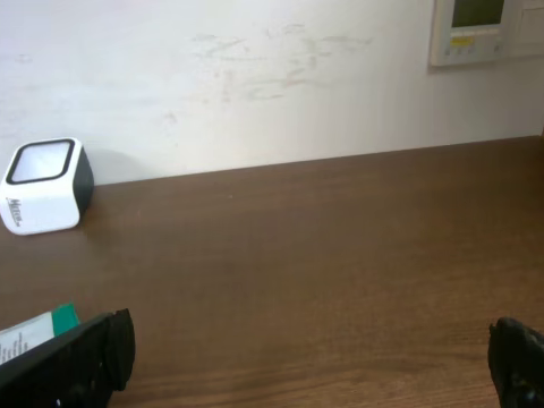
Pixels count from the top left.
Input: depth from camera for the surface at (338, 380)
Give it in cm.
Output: 26.8 centimetres
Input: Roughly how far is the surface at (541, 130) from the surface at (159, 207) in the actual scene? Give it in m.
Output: 0.687 metres
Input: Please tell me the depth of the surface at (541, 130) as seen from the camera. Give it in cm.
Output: 64.6 centimetres
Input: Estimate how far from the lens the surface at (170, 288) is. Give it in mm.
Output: 379 millimetres
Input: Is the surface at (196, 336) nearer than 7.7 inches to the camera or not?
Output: no
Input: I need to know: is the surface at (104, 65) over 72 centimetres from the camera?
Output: no
